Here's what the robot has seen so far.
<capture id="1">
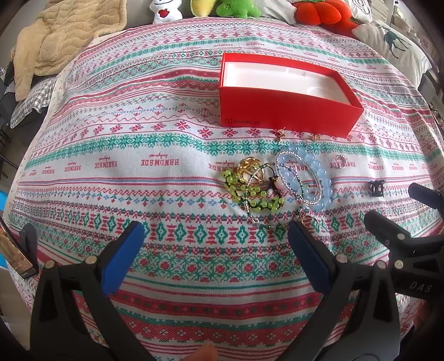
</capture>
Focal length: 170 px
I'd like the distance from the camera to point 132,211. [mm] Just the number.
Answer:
149
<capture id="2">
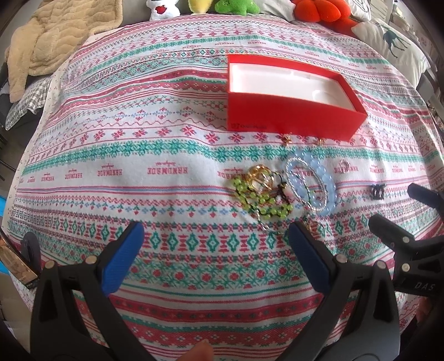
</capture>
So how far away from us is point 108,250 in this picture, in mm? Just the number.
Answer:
70
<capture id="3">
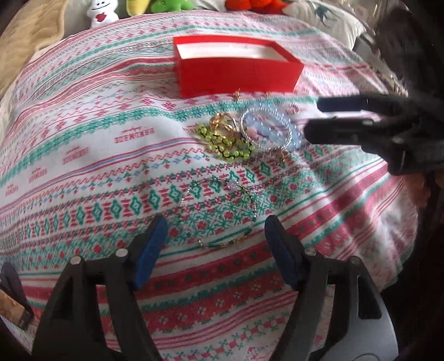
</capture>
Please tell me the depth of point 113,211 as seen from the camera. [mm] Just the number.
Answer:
122
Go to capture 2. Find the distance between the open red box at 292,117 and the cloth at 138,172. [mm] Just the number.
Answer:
172
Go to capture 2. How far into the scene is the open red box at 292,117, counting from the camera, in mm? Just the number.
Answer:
165
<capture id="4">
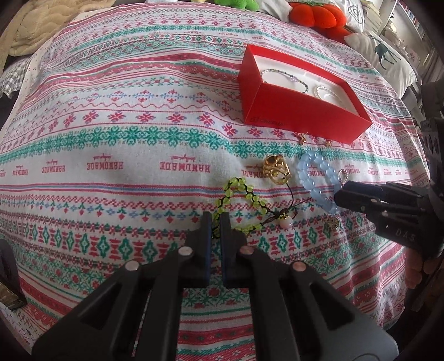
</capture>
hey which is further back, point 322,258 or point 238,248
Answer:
point 322,258
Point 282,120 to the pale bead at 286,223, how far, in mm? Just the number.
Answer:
106
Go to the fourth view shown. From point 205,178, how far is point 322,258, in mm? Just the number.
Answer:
129
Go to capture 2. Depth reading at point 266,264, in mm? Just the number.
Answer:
128
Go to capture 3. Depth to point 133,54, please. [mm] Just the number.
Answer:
218
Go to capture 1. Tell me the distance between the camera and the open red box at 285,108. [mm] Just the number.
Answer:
162
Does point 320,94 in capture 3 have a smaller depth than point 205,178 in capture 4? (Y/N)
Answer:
N
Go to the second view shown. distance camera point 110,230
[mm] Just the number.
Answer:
140
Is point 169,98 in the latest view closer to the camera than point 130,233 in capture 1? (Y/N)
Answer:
N
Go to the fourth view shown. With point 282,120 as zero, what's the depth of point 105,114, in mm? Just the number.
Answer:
-39
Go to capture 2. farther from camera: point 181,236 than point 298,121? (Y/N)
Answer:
N
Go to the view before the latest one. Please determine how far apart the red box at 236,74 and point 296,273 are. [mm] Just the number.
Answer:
211
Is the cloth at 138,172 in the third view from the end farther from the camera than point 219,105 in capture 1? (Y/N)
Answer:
N
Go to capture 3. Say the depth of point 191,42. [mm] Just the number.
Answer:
200
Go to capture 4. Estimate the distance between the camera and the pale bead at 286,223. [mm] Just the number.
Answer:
136
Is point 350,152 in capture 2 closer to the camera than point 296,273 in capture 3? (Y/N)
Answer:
N
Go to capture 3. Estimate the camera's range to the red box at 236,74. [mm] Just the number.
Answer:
186
